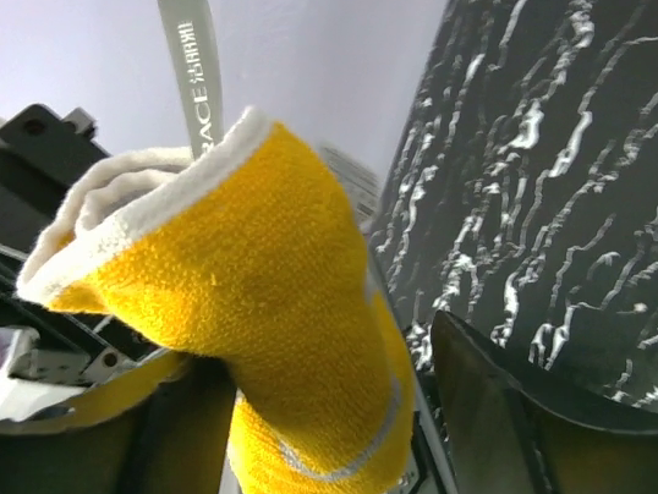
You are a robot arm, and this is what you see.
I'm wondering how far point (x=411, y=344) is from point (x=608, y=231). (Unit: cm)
About 30.3cm apart.

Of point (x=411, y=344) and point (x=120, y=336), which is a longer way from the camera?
Point (x=411, y=344), it's more distant.

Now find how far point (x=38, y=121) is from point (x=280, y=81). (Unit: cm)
It comes to 46.8cm.

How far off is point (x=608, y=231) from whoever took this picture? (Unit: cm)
Close to 30.2cm.

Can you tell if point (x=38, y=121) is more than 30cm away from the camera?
nope

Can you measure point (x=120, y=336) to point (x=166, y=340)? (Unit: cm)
Estimated: 10.9cm.

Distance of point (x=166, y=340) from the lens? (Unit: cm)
It's roughly 10.6cm from the lens.

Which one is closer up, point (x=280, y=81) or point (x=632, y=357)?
Point (x=632, y=357) is nearer the lens.

